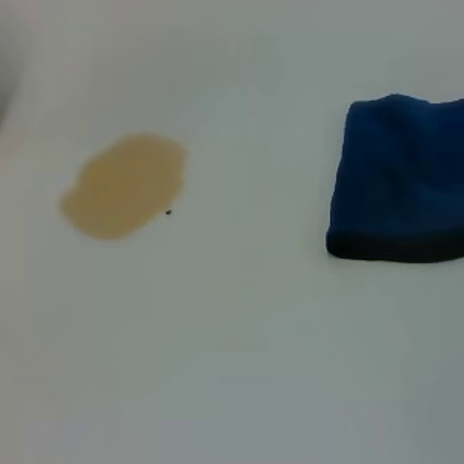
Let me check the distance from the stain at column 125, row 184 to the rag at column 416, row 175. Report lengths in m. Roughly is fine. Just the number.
0.19
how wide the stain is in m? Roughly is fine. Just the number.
0.09
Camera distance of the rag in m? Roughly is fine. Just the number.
0.59
